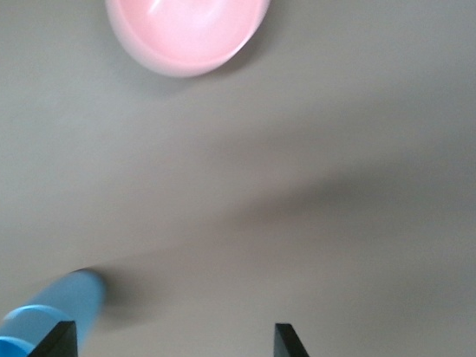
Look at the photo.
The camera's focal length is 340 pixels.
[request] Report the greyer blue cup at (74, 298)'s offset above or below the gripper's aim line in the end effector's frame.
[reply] The up/down move of the end effector in its own frame that lines it up with the greyer blue cup at (74, 298) is 2.4 inches down.
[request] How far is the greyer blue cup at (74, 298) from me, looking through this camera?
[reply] The distance between the lens and the greyer blue cup at (74, 298) is 14.3 inches.
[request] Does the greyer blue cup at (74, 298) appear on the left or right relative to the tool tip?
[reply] To bring the tool in line with the greyer blue cup at (74, 298), nudge it left.
